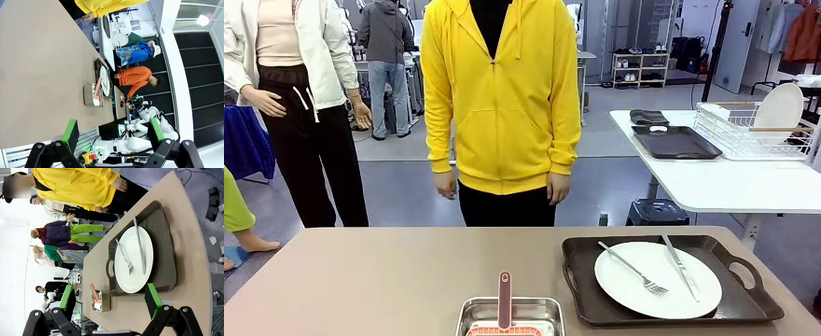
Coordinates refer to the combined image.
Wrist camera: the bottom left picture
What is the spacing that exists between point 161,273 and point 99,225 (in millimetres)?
2496

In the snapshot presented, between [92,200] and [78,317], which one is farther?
[78,317]

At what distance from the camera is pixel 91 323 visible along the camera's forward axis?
2145 millimetres

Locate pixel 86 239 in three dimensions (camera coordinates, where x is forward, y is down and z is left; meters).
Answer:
(2.833, -0.337, 0.600)

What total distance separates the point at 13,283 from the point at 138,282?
4492 millimetres

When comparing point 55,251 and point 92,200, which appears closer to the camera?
point 92,200

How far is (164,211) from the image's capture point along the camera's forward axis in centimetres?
37.6

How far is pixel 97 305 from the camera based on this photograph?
698 mm

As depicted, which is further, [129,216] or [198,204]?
[198,204]

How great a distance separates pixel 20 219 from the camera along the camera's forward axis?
3.639m

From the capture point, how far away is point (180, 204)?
0.317 meters

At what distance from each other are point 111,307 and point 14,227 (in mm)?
4804

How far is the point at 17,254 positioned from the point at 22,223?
116.3 centimetres

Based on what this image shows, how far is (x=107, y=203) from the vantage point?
2.891ft

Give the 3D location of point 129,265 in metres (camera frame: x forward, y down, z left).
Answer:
(0.495, 0.045, -0.066)

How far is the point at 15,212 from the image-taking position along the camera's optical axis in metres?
3.364

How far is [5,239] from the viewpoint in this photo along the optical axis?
3.341 meters
